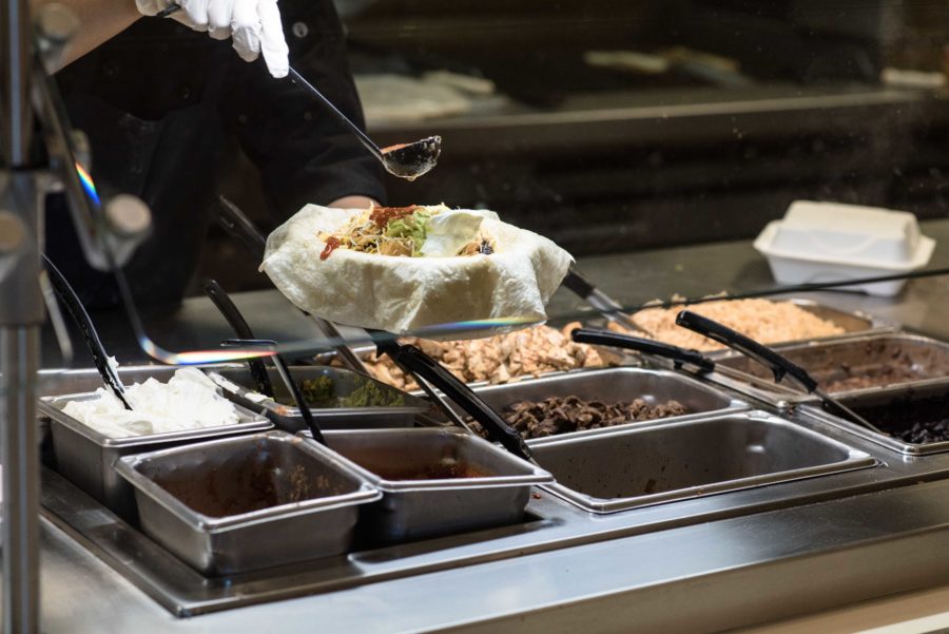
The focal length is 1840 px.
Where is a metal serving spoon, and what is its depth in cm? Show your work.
Pixel: (389, 155)
Endpoints: (163, 10), (431, 168)
Apparent size = √((431 - 163)² + (168 - 10)²) = 311 px
Actual size ≈ 27.2 cm
Distance = focal length · actual size / apparent size = 1840 · 27.2 / 311 = 160.9 cm
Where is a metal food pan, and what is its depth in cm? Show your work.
Pixel: (686, 461)
Endpoints: (544, 467), (867, 455)
Apparent size = √((867 - 544)² + (467 - 455)²) = 323 px
Actual size ≈ 29.9 cm
Distance = focal length · actual size / apparent size = 1840 · 29.9 / 323 = 170.3 cm
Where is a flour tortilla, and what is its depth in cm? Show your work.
Pixel: (414, 276)
Endpoints: (260, 268), (558, 285)
Apparent size = √((558 - 260)² + (285 - 268)²) = 298 px
Actual size ≈ 24.0 cm
Distance = focal length · actual size / apparent size = 1840 · 24.0 / 298 = 148.2 cm
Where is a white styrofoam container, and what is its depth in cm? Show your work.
Pixel: (844, 245)
Endpoints: (755, 243), (934, 247)
Apparent size = √((934 - 755)² + (247 - 243)²) = 179 px
Actual size ≈ 20.7 cm
Distance = focal length · actual size / apparent size = 1840 · 20.7 / 179 = 212.8 cm
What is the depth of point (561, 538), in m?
1.49
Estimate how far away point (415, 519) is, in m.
1.47
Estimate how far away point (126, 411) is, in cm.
154.4
